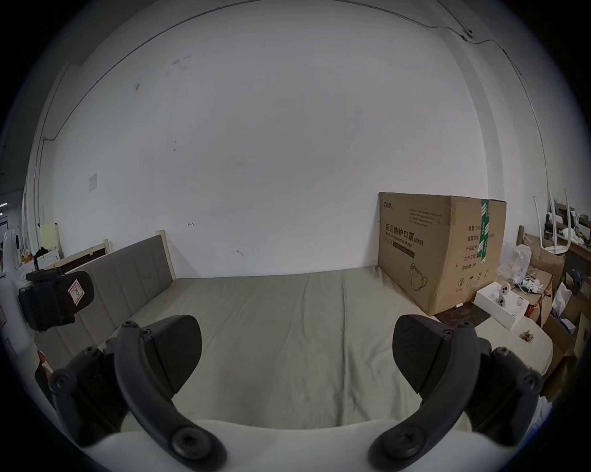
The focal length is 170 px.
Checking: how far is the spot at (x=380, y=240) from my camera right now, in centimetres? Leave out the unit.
107.0
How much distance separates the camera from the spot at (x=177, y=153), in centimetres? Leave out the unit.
93.5
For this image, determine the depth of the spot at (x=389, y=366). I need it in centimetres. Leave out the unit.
37.5
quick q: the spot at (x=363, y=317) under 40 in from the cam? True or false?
true
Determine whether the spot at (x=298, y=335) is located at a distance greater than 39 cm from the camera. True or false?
true
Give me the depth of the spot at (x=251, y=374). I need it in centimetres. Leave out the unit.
40.9
